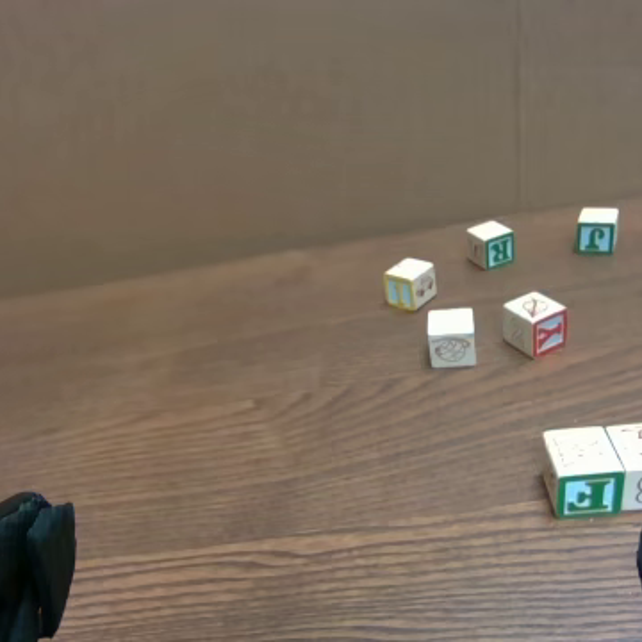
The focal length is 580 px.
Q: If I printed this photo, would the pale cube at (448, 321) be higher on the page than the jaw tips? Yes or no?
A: yes
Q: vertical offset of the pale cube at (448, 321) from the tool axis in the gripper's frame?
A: 10.1 cm down
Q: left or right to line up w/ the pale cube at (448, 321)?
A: right
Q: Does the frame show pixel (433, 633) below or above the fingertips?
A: below
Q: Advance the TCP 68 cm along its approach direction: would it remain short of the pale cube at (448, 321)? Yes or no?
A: no
